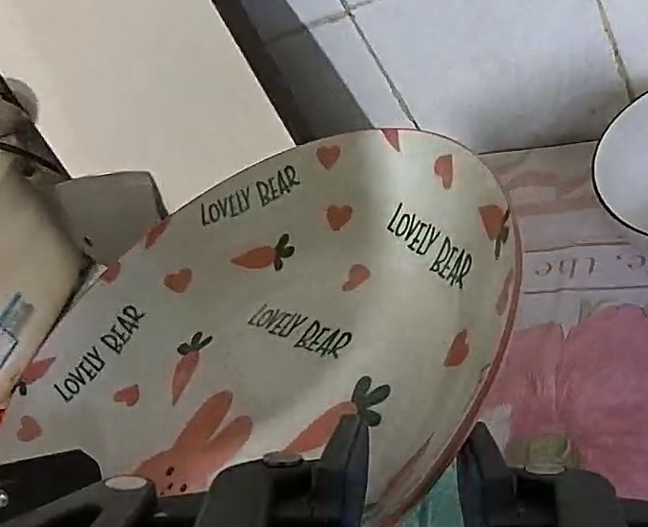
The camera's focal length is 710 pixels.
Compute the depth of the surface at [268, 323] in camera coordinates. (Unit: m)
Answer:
0.226m.
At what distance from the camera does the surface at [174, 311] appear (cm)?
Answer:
25.3cm.
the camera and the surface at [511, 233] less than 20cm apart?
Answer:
Yes.
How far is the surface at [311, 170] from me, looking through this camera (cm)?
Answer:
24.5cm.
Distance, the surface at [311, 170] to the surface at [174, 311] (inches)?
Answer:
2.8in.
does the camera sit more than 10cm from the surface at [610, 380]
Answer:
Yes.
